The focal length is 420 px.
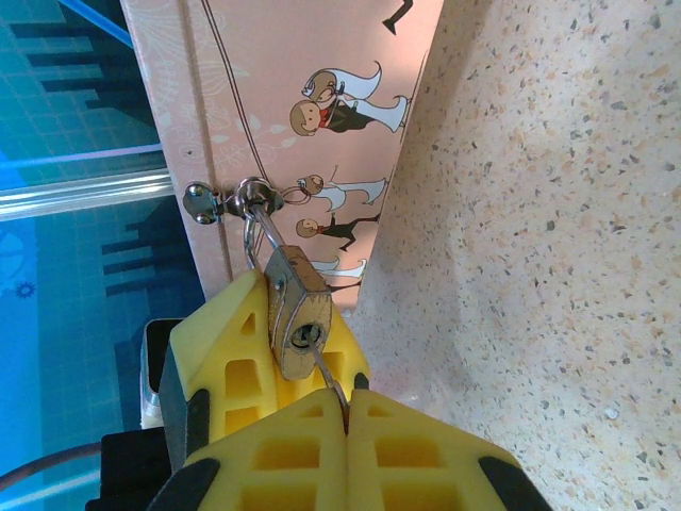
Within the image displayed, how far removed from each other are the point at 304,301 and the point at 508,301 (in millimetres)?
100

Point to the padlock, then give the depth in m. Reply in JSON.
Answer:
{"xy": [299, 309], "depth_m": 0.106}

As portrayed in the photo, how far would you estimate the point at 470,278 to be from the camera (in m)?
0.190

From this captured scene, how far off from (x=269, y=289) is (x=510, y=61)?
11.1cm

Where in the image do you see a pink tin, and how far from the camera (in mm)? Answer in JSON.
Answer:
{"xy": [318, 64], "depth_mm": 127}

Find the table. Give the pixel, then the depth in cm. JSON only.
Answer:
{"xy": [553, 214], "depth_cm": 13.7}

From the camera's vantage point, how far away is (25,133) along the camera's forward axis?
26.34 inches

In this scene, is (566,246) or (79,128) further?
(79,128)

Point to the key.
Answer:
(330,379)

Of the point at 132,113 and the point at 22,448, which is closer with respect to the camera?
the point at 22,448

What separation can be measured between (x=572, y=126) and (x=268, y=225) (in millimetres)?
101

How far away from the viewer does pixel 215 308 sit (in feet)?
0.413

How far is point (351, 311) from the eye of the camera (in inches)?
9.51

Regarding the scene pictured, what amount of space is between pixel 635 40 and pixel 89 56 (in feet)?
2.302

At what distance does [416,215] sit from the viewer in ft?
0.742

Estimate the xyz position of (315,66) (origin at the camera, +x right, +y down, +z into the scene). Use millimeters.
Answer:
(-8, -59, 127)

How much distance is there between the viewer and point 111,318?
27.99 inches

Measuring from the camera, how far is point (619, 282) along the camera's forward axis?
11.9cm

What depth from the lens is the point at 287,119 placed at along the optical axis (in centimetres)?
13.9

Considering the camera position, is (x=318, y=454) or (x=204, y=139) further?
(x=204, y=139)

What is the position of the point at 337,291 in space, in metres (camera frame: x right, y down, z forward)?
(-0.002, 0.017, 0.223)
